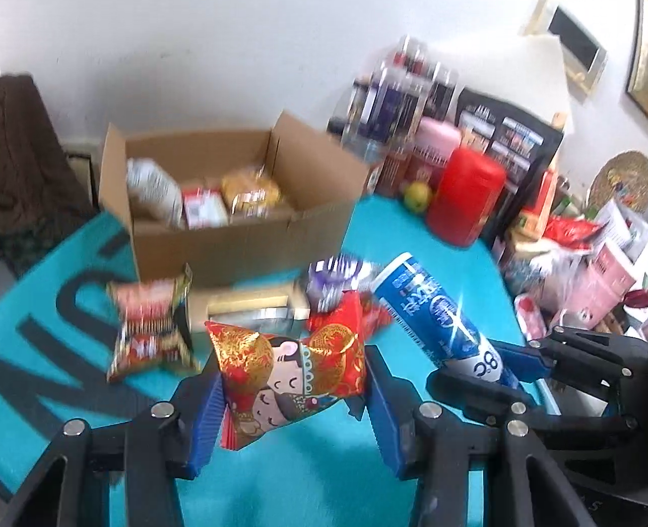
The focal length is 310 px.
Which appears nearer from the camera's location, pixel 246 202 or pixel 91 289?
pixel 91 289

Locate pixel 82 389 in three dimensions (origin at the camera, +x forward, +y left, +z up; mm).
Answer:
(178, 193, -103)

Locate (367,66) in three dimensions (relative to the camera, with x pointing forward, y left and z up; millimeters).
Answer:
(552, -100, 411)

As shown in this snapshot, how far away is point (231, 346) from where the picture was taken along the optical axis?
0.096 m

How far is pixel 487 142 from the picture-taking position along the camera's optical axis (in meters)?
0.485

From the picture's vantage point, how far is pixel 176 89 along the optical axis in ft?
1.989

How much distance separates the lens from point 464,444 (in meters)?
0.063

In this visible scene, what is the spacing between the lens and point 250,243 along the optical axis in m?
0.281

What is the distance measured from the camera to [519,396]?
107 millimetres

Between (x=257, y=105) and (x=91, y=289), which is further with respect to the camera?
(x=257, y=105)

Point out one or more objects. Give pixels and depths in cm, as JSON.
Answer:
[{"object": "red-and-gold candy-shaped packet", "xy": [289, 377], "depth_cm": 9.1}, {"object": "windowed carton", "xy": [249, 307], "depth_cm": 24.2}]

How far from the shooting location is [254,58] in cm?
55.9

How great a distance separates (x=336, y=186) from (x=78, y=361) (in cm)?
32.9

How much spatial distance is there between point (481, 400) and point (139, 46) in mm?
896

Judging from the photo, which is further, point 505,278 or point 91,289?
point 505,278

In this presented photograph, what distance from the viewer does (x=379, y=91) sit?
0.407m

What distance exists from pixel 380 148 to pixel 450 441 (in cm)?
46.3

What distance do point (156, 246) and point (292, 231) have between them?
129 mm
